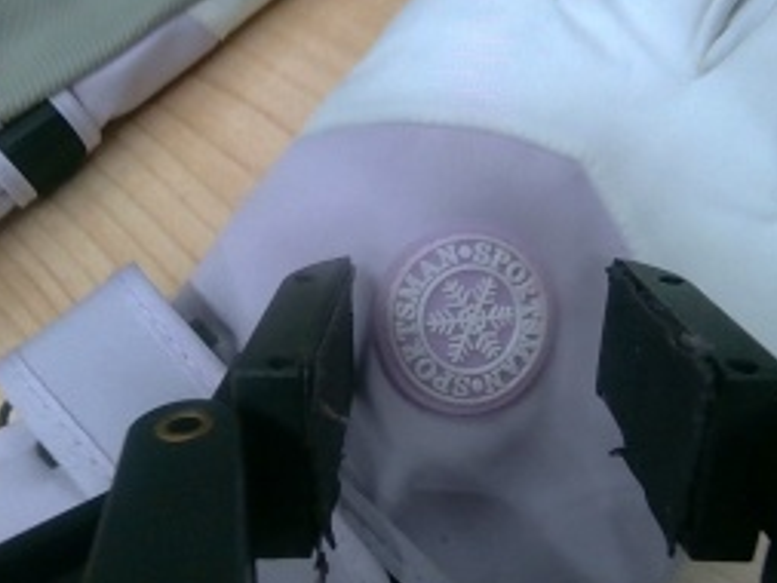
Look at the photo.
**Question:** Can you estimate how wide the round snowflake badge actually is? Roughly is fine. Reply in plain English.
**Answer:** I'd put it at 23 millimetres.

